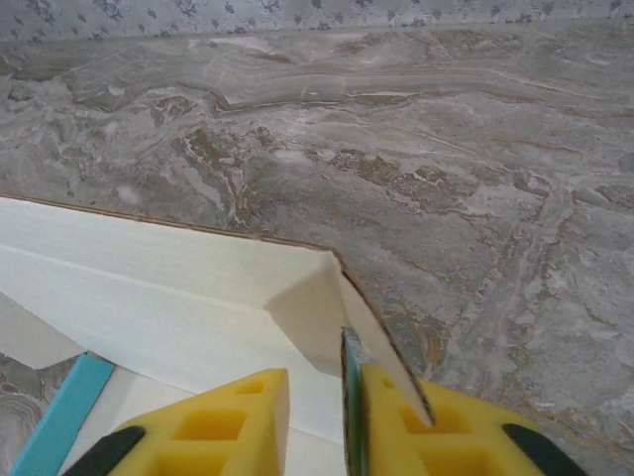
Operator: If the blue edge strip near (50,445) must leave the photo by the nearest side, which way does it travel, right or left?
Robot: Left.
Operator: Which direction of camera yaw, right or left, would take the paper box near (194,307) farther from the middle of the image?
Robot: Right.
